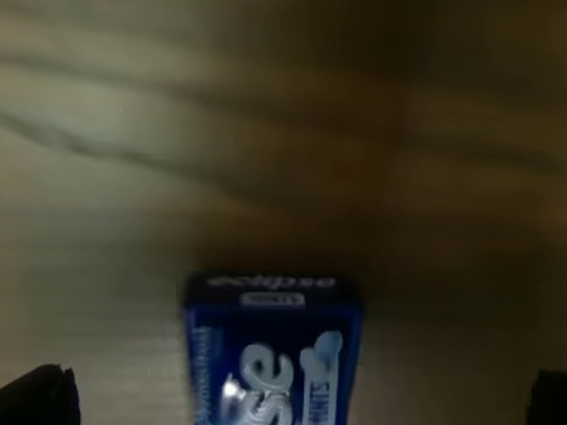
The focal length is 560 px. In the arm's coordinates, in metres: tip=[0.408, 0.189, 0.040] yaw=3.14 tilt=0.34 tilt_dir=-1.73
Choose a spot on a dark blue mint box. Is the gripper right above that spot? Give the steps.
Dark blue mint box: at (272, 321)
Spot straight below the gripper: (305, 310)
Offset right in the picture ~ -0.008 m
Offset up in the picture ~ -0.002 m
Picture right, in the arm's axes = (cos(yaw), sin(yaw)) = (cos(3.14), sin(3.14)) = (-1.000, 0.002)
Picture up, in the arm's axes = (-sin(yaw), cos(yaw)) = (-0.002, -1.000)
Move = offset right * picture right + offset up * picture up = -0.008 * (-1.000, 0.002) + (-0.002) * (-0.002, -1.000) = (0.008, 0.002) m
New position = tip + move = (0.408, 0.189) + (0.008, 0.002) = (0.416, 0.191) m
Distance to move = sqrt(0.008**2 + 0.002**2) = 0.008 m
Lined up (within 0.02 m)? 0.008 < 0.02, so yes
